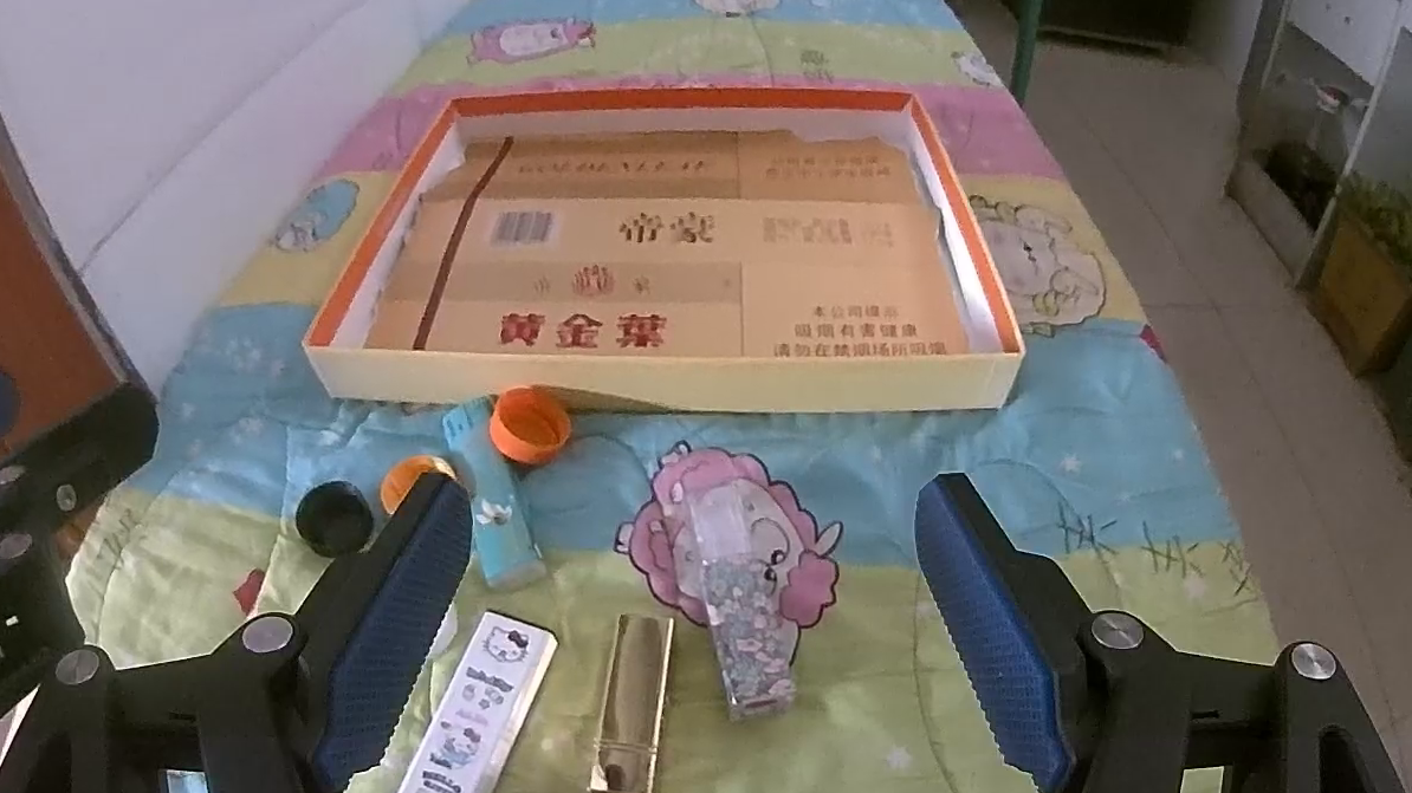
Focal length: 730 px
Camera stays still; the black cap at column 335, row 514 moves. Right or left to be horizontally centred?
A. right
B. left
A
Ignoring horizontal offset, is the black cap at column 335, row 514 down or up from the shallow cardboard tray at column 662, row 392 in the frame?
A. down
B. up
A
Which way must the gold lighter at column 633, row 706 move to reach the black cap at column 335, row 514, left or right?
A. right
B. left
B
